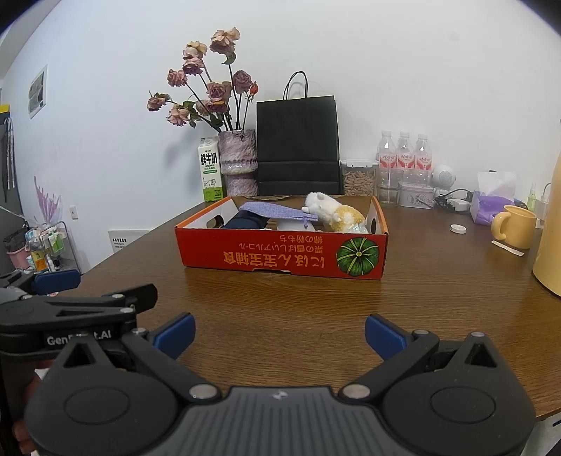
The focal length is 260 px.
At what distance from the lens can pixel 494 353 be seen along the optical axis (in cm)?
6.1

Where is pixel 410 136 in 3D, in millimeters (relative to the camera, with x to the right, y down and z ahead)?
(424, -384, 723)

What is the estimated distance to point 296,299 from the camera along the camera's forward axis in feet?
1.086

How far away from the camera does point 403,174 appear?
725mm

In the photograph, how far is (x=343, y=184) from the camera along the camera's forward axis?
0.760m

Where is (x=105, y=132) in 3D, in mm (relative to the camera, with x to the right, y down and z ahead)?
(-898, -617, 1003)

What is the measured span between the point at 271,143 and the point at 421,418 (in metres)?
0.815

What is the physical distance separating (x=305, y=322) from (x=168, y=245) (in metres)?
0.383

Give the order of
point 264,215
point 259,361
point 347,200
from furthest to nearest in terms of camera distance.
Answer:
point 347,200 → point 264,215 → point 259,361

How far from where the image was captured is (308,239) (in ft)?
1.153

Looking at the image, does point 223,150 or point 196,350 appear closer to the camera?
point 196,350

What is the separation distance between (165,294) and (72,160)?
1488 mm

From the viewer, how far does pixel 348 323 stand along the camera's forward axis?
28.2 centimetres

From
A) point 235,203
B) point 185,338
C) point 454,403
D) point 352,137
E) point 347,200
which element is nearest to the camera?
point 454,403

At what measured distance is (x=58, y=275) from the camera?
174mm

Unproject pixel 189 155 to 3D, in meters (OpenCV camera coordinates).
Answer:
(-0.374, -0.397, 0.960)

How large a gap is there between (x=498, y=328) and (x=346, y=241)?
0.777ft

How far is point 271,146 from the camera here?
0.766 metres

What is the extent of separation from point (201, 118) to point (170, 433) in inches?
34.92

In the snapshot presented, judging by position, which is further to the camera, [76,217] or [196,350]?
[76,217]

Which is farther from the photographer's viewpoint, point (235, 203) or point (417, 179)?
point (417, 179)

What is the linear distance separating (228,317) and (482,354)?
27.9 centimetres

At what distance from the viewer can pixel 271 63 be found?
2.398ft
